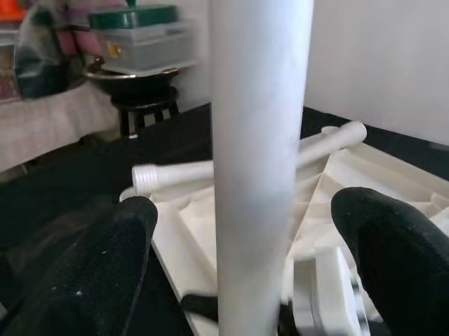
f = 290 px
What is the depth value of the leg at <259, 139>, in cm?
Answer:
11.1 centimetres
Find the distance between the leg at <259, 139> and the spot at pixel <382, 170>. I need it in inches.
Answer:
19.8 inches
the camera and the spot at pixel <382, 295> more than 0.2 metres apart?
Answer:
No
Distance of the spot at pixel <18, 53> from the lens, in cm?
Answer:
86.1 centimetres
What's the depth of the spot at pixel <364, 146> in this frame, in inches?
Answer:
22.7 inches
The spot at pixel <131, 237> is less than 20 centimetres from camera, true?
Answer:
Yes
